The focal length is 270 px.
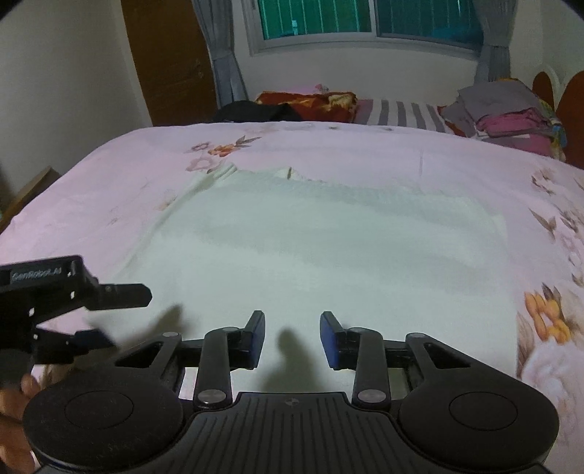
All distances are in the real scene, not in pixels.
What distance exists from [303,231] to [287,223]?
24mm

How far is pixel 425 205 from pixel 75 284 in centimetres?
33.2

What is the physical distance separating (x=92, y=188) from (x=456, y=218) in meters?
0.648

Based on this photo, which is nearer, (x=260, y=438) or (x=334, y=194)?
(x=260, y=438)

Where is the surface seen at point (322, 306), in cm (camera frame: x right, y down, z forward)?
(2.6, 4.3, 20.9)

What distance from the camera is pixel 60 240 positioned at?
1.135 ft

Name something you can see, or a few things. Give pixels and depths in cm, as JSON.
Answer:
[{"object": "white garment", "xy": [329, 255], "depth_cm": 24.6}, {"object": "pink flowered bed", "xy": [109, 189], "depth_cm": 43.8}]

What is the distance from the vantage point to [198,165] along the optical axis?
0.424m

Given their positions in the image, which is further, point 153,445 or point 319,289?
point 319,289

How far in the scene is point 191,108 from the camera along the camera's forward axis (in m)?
2.055

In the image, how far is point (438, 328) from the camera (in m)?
0.177

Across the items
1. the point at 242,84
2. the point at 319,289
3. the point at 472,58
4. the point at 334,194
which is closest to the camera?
the point at 319,289

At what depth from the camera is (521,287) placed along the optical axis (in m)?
0.186

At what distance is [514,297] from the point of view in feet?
0.590

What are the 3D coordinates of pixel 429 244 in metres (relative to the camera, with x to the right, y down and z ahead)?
(0.134, -0.006, 0.237)

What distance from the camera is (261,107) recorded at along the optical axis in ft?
3.692

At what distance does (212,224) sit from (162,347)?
0.240m

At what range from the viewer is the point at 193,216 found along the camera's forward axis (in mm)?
321
